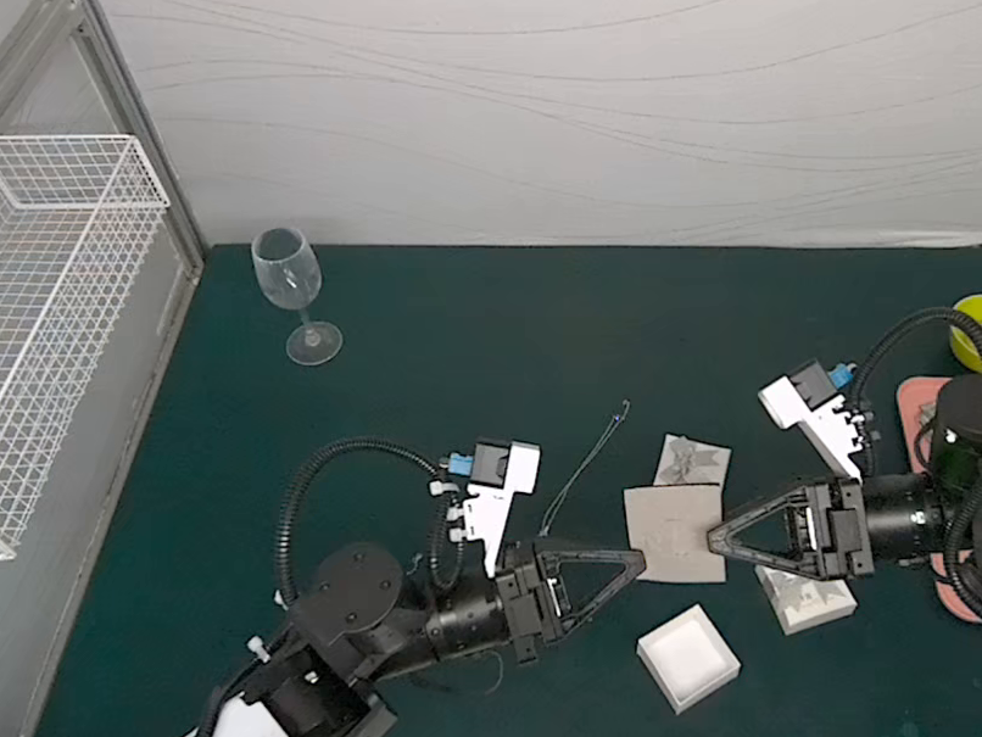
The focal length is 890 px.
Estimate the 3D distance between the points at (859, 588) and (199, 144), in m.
0.939
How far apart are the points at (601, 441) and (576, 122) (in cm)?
39.9
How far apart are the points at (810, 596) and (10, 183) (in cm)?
85.5
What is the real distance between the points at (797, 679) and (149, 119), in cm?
97.5
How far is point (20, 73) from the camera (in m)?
0.842
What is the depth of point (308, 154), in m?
1.147
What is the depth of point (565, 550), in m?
0.632
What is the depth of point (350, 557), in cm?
55.9
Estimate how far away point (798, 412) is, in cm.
62.2
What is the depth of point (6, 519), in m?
0.598
